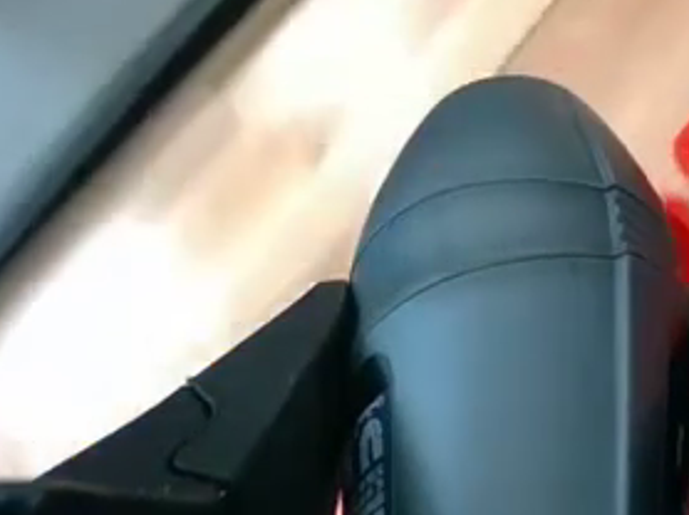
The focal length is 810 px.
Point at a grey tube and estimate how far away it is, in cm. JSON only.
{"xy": [509, 263], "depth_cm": 8.1}
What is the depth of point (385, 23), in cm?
34.2
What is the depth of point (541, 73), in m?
0.296
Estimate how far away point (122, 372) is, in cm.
32.6
